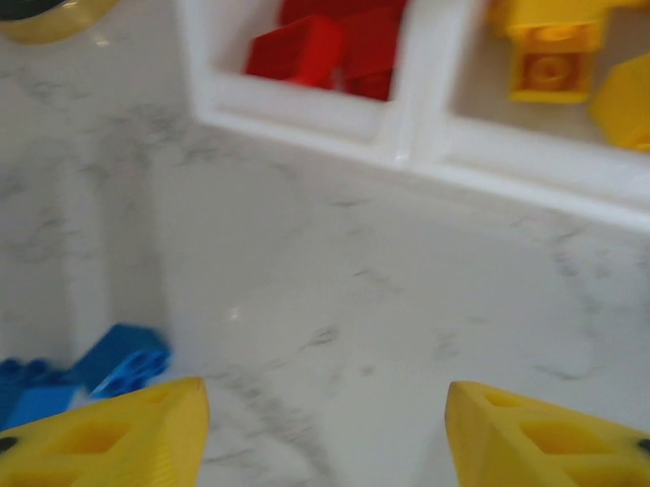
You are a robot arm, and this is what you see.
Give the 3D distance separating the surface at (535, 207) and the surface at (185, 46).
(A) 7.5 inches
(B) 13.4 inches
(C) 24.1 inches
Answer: A
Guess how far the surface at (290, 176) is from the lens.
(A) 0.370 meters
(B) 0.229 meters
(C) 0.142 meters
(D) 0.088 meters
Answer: B
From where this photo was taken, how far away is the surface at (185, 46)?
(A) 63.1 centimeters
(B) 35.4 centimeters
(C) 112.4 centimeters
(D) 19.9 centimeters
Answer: D
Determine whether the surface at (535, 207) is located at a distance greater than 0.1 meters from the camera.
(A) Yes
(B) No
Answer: A
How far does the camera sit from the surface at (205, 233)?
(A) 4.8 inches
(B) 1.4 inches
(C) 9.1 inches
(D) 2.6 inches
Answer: C
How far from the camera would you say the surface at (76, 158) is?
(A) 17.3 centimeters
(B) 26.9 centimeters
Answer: B
